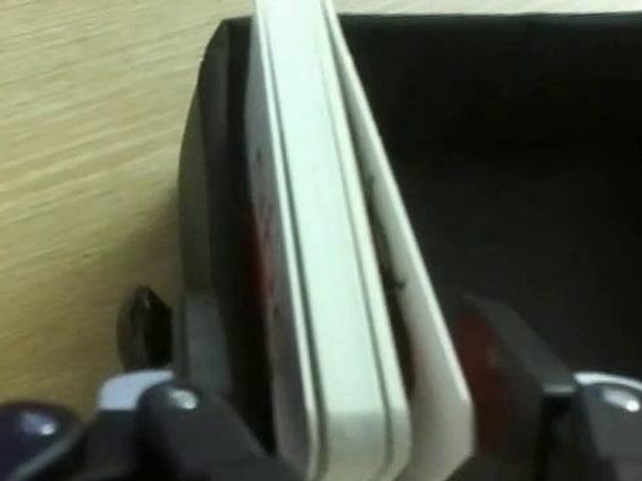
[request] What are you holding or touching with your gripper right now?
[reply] Thin white pieces standing on edge are between my fingers, but I can't tell whether I'm gripping them.
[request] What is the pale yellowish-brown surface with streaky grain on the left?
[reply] A wood-grain tabletop or counter
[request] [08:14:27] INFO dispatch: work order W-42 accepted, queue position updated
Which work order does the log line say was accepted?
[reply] W-42
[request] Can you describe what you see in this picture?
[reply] A close, slightly blurry view shows thin white pieces with rounded corners standing on edge in a black container on a light wood-grain surface, with dark gripper parts along the bottom.
[request] checking depth order, the point near (326, 286) or point (547, 26) nearer the camera?
[reply] point near (326, 286)
